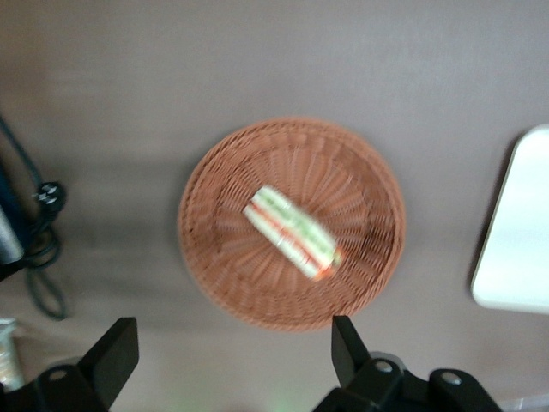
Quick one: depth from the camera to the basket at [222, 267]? 48.4 centimetres
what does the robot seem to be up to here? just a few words picking or placing a food item
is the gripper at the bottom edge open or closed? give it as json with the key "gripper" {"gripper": "open"}
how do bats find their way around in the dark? most bats make high-pitched sounds and listen for the echoes.
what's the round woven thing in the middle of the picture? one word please basket
